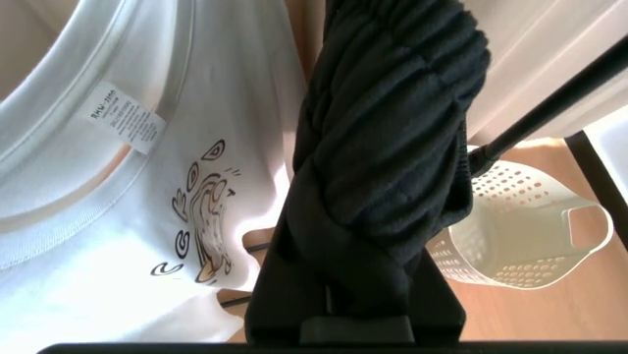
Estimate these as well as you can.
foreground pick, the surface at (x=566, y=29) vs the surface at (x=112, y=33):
the surface at (x=112, y=33)
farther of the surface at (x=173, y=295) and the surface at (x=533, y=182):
the surface at (x=533, y=182)
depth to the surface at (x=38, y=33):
37.9 centimetres
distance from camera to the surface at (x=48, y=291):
19.0 centimetres
